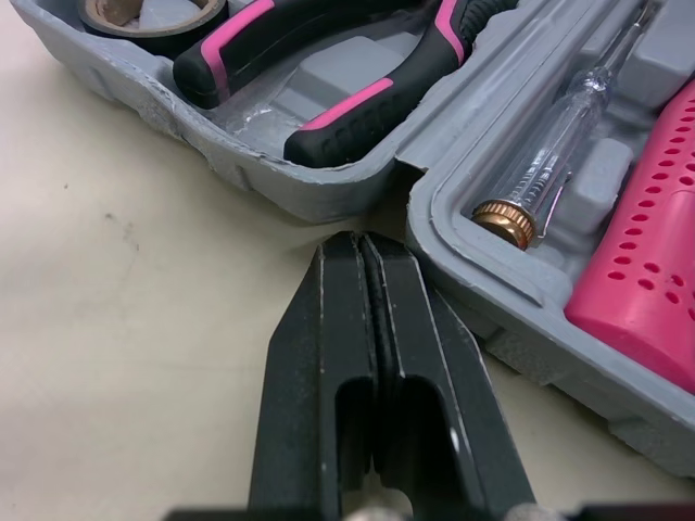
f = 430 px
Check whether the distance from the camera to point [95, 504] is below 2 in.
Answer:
nope
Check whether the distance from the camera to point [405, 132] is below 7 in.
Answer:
yep
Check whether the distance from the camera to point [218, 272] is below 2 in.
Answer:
nope
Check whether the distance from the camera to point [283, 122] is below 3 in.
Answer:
nope
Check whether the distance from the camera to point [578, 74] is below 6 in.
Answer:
yep
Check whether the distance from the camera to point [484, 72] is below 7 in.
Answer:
yep
